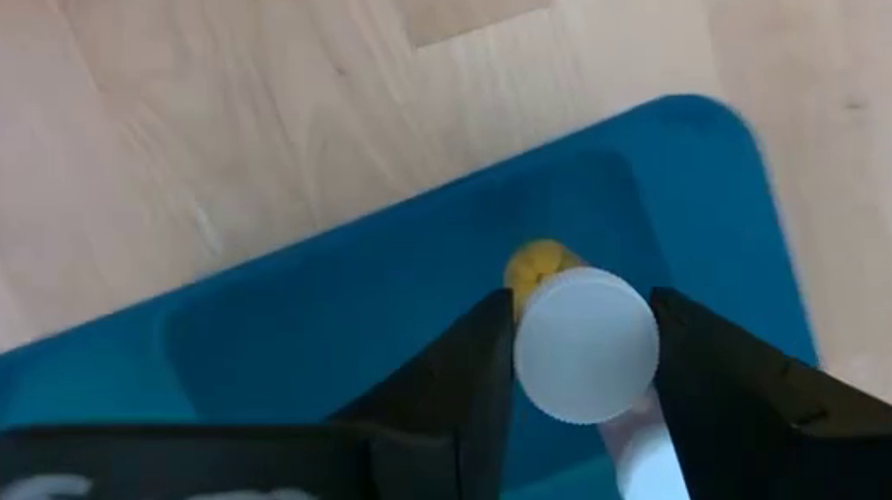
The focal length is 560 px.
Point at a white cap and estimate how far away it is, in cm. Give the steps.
Pixel: (588, 333)
Edge pixels: (586, 268), (586, 424)
Size in the image = 424 - 268 = 156 px
Physical size ~ 2.7 cm
Distance = focal length * physical size / size in the image = 560 * 2.7 / 156 = 9.7 cm
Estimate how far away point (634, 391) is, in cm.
9.7
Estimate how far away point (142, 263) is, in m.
0.171
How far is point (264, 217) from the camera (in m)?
0.174
